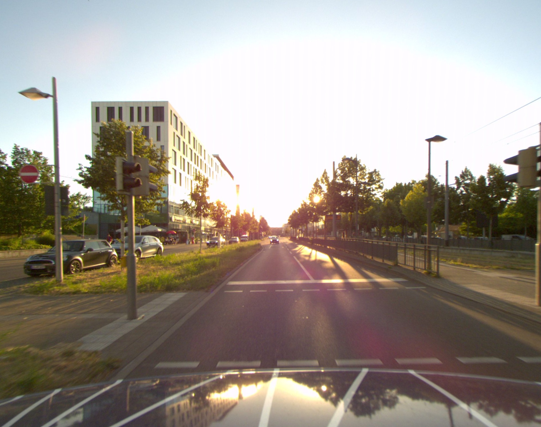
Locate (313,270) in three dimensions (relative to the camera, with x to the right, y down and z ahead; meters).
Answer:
(1.96, 2.62, 11.55)

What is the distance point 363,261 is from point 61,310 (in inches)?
485

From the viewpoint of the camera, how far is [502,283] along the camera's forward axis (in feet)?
24.8

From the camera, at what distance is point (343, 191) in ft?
68.1

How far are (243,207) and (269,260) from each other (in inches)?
1379

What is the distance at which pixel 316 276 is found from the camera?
10095 mm

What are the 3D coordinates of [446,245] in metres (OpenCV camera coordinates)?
(17.41, 3.15, 25.10)

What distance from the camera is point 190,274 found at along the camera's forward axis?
9.74 m

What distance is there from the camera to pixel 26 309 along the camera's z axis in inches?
245

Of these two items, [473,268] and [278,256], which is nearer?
[473,268]

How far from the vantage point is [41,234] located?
23.7 metres

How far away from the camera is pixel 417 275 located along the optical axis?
8.87 meters

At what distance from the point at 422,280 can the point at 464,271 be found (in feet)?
11.4

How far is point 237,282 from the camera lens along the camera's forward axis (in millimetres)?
9203

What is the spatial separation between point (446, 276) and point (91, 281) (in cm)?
1248

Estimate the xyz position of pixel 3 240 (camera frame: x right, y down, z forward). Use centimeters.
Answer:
(-1991, 213, 2003)

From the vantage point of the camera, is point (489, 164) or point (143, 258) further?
point (489, 164)

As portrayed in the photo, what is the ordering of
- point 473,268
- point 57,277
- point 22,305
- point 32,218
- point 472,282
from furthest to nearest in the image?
point 32,218 → point 473,268 → point 57,277 → point 472,282 → point 22,305

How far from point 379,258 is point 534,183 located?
26.0ft

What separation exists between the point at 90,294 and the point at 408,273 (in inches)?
408

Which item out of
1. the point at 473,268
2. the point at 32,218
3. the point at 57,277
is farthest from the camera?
the point at 32,218

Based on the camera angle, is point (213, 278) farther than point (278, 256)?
No

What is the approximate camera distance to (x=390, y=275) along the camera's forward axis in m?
9.40
